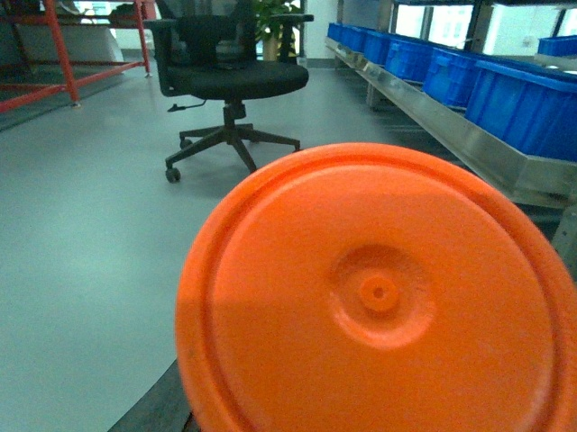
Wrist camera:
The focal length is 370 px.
camera to the large orange round capacitor @ <380, 298> distance pls
(A) 7.6 cm (B) 5.0 cm

A

Quick one: depth of the point at <522, 153>?
(A) 154.0 cm (B) 82.6 cm

B

checking depth order, the point at <413, 321> or the point at <209, 15> nearer the camera?
(A) the point at <413, 321> (B) the point at <209, 15>

A

